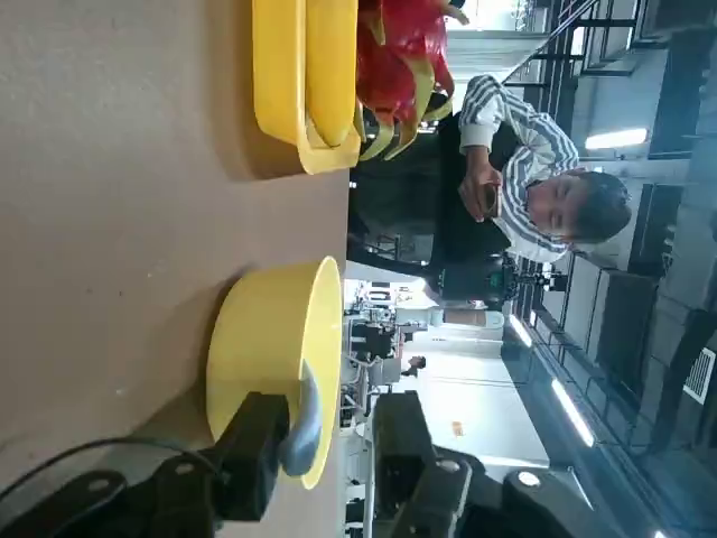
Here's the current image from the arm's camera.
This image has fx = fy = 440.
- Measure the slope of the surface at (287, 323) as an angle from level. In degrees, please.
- 72 deg.
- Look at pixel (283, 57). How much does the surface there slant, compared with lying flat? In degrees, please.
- 58 deg.
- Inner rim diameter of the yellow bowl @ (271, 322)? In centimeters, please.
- 11.1 centimeters.
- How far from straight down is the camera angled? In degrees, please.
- 85 deg.
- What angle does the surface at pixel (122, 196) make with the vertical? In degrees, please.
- 90 deg.
